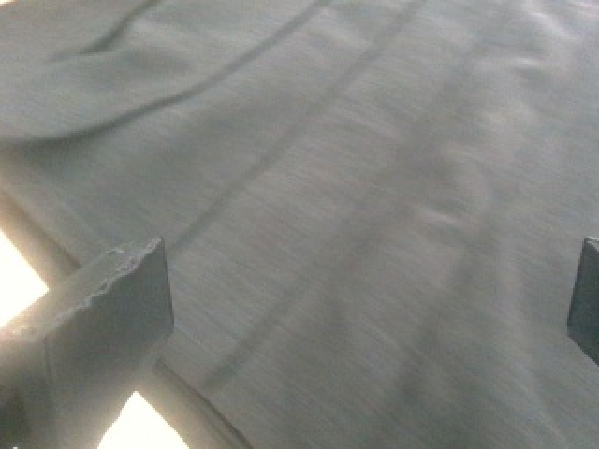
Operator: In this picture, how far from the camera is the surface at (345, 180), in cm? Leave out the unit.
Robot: 21.0
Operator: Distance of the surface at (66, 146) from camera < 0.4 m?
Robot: Yes
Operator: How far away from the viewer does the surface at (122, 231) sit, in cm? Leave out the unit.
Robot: 20.3
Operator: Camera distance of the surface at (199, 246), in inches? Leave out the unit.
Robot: 7.7
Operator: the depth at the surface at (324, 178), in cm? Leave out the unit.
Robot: 21.1
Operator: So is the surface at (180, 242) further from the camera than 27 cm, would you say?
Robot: No
